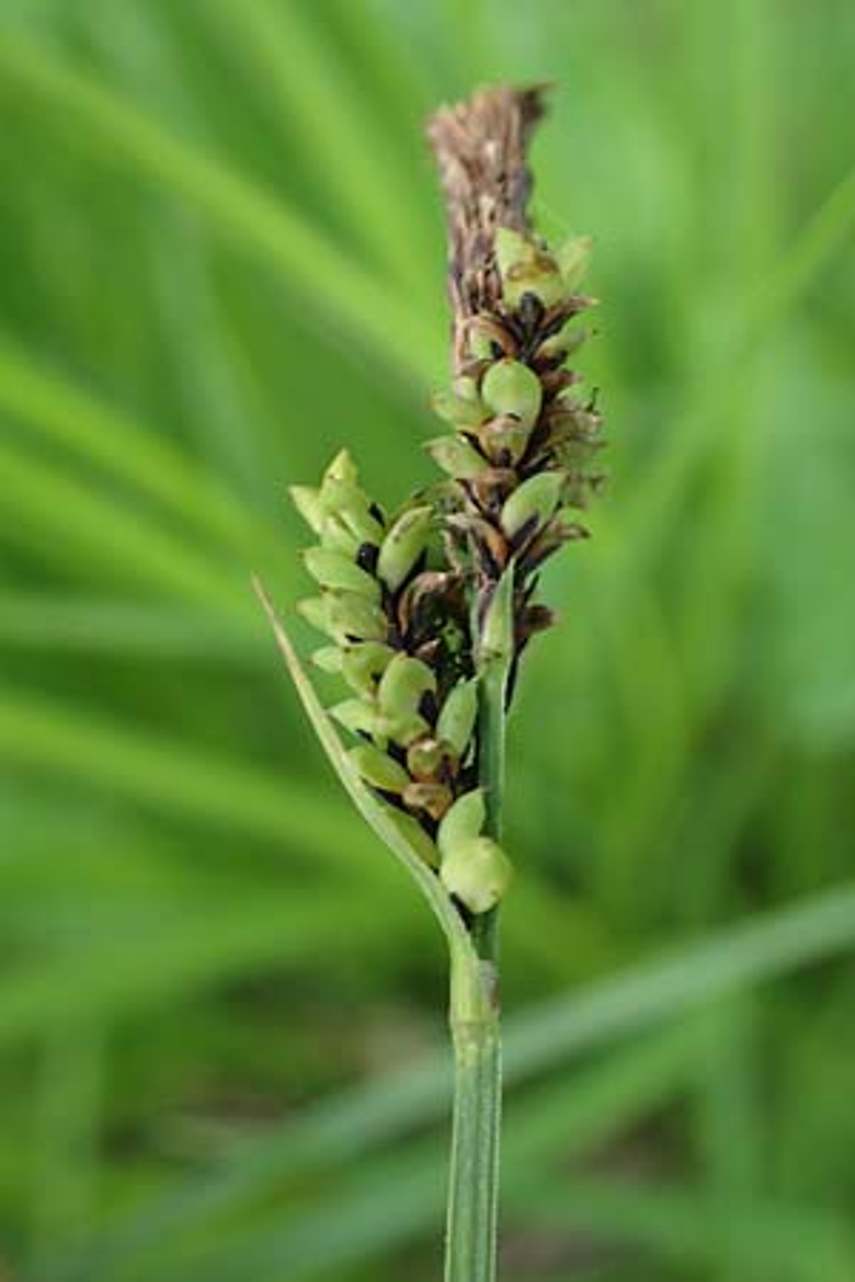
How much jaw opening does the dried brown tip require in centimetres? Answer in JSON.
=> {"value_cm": 0.3}
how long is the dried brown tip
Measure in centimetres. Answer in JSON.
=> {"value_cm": 1.1}
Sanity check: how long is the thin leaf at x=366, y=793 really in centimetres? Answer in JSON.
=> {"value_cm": 1.5}
